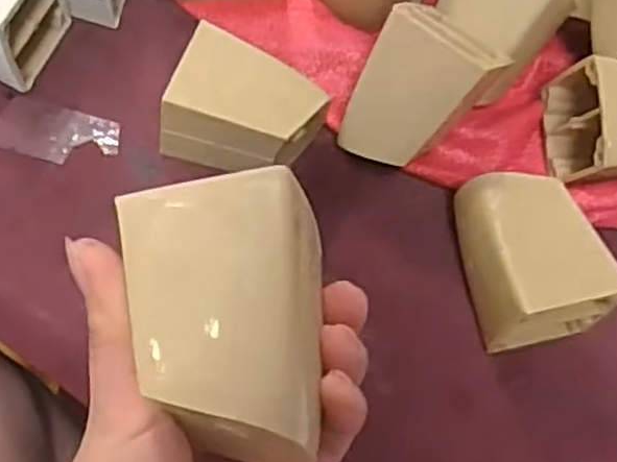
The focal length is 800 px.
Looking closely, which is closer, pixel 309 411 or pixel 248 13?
pixel 309 411

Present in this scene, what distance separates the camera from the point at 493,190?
15.50 inches

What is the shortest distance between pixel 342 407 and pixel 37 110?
0.281 meters

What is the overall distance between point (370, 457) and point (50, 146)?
0.754ft

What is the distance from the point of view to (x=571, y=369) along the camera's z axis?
41.3 cm

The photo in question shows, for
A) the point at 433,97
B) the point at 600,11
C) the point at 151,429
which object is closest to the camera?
the point at 151,429

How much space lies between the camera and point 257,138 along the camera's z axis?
15.40 inches

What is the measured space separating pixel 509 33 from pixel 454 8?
0.033 m

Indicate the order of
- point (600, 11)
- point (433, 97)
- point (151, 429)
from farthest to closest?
1. point (600, 11)
2. point (433, 97)
3. point (151, 429)

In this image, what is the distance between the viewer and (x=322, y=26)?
0.440 metres

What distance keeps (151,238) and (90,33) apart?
260mm

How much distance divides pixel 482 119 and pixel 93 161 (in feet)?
0.707

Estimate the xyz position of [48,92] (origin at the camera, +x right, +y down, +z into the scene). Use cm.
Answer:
(-14.5, -7.8, 43.5)

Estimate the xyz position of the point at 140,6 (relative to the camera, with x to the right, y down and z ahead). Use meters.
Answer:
(-0.099, -0.132, 0.462)

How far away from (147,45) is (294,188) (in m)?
0.253

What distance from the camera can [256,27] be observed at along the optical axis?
0.443 meters

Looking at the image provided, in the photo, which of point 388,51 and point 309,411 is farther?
point 388,51

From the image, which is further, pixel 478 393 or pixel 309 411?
pixel 478 393

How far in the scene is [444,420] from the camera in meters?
0.389

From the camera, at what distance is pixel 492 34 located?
1.362ft

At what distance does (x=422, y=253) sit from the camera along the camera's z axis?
41.5 cm

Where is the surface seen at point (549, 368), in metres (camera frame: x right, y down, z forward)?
(0.119, 0.068, 0.411)

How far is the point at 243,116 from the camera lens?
1.278 feet
